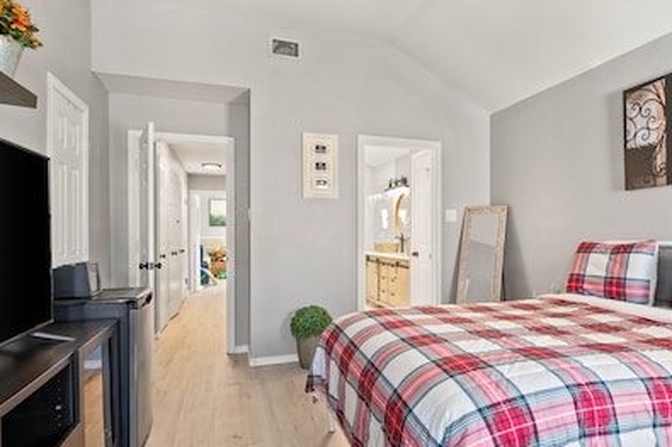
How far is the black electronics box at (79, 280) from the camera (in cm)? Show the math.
Opposite edges: (52, 280), (100, 280)
True size ≈ 23.8 cm
Apparent size = 100 - 52 = 48 px
Focal length ≈ 480 px
Depth = focal length × true size / apparent size = 480 × 23.8 / 48 = 238.0 cm
